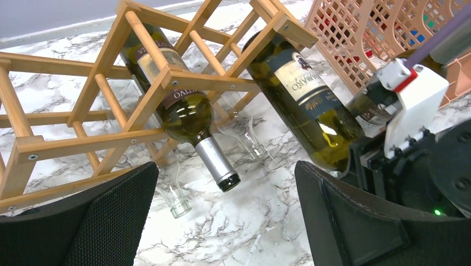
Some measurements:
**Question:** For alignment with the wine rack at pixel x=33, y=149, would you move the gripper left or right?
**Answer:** left

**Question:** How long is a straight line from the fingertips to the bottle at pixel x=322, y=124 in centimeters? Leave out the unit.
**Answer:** 17.8

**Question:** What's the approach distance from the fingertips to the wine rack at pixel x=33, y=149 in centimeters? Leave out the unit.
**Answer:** 4.9

